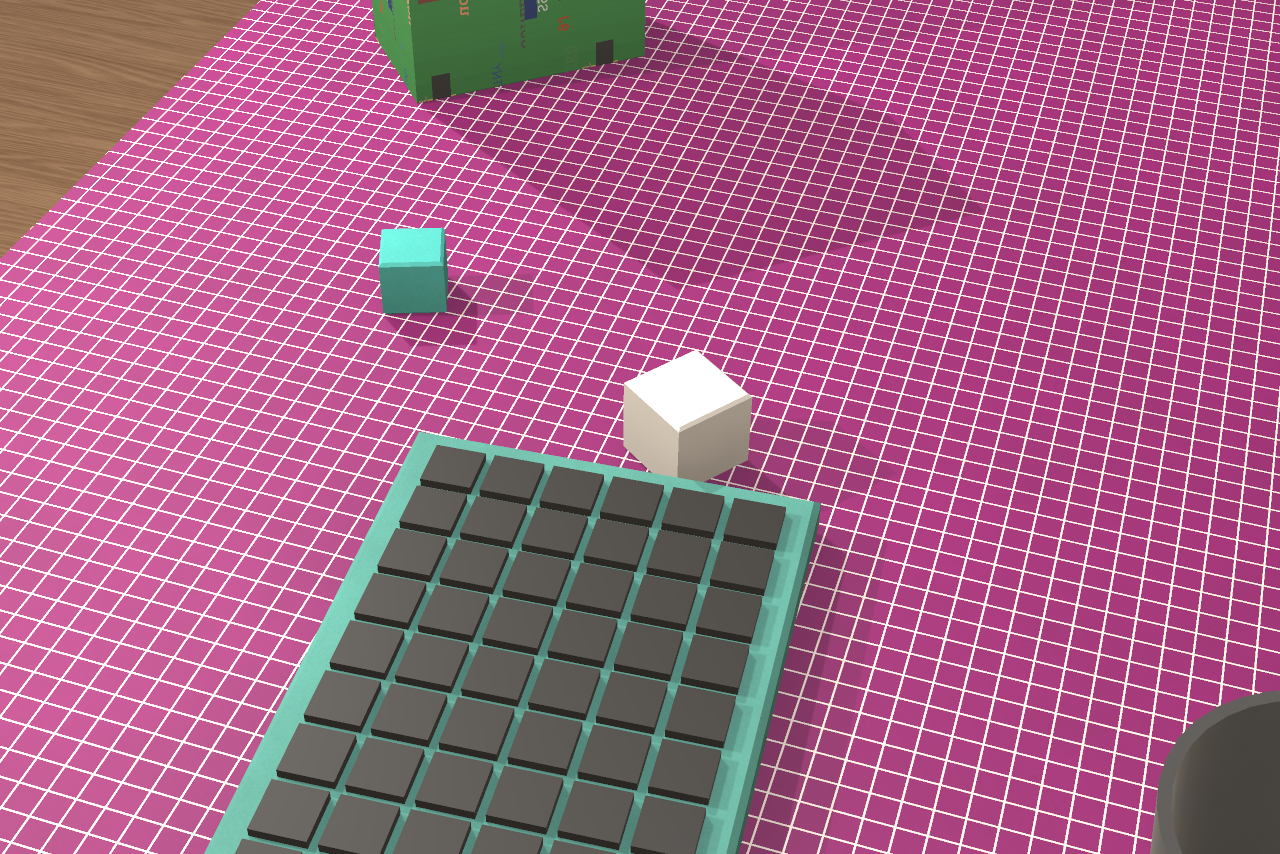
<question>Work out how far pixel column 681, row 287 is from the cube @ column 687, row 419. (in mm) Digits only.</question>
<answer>109</answer>
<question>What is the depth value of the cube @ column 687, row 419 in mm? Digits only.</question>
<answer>552</answer>
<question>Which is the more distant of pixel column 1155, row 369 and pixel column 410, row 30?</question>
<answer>pixel column 410, row 30</answer>
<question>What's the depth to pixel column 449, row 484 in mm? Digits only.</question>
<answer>546</answer>
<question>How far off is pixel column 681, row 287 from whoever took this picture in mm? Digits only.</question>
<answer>650</answer>
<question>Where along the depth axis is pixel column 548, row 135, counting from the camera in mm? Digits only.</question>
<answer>725</answer>
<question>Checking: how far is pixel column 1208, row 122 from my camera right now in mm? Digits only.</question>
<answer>738</answer>
